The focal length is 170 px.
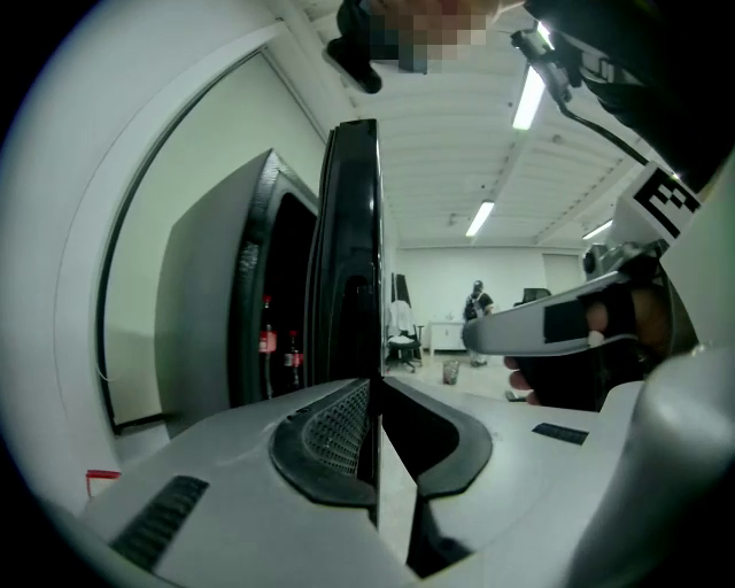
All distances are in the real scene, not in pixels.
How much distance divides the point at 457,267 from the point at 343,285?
15.411ft

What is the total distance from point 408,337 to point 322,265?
3317 mm

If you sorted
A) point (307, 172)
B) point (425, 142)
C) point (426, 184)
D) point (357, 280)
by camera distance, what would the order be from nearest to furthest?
point (357, 280)
point (307, 172)
point (425, 142)
point (426, 184)

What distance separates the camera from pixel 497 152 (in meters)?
1.659

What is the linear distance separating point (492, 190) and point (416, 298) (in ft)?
9.318

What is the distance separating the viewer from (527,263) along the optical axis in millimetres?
3725

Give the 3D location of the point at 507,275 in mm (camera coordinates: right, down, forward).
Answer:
(3583, -473, 3828)

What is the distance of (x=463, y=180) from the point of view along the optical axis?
94.39 inches

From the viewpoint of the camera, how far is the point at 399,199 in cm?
309.9

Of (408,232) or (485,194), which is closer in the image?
(485,194)

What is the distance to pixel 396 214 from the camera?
3652 millimetres

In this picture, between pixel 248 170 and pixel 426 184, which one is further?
pixel 426 184

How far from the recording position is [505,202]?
2598 mm

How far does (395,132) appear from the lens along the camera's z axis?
1671mm

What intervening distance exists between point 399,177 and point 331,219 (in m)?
3.060

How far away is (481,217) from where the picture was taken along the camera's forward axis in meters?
3.216

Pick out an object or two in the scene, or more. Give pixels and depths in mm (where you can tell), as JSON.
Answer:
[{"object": "grey fridge", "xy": [211, 300]}, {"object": "black fridge door", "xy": [351, 253], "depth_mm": 111}]

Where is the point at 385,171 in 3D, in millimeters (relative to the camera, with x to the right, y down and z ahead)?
(242, -1912, 2391)
